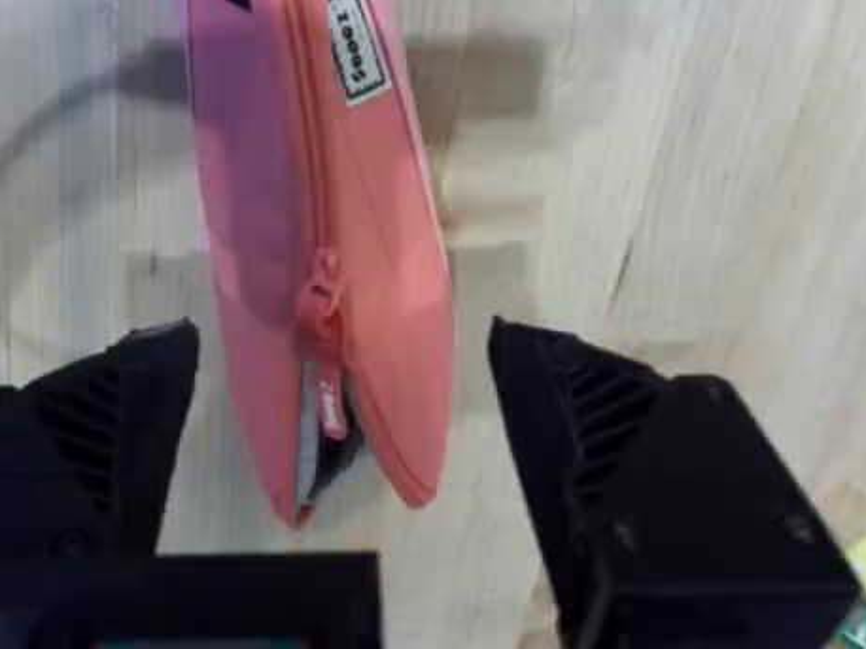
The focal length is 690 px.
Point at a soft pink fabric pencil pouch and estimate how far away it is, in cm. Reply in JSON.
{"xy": [328, 262], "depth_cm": 20.4}
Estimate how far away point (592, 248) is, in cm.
31.3
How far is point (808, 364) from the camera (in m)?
0.341
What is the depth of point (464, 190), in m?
0.299
